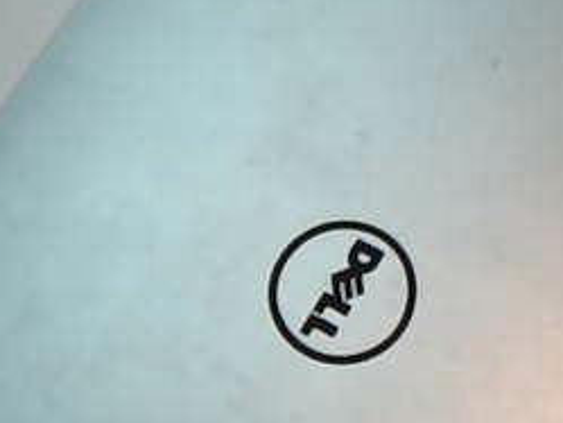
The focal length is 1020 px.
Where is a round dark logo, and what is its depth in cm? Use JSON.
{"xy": [340, 286], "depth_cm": 27.7}
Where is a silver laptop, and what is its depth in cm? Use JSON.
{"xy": [401, 236], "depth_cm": 28.0}
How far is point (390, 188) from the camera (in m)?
0.284
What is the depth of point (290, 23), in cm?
29.8
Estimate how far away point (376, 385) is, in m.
0.270
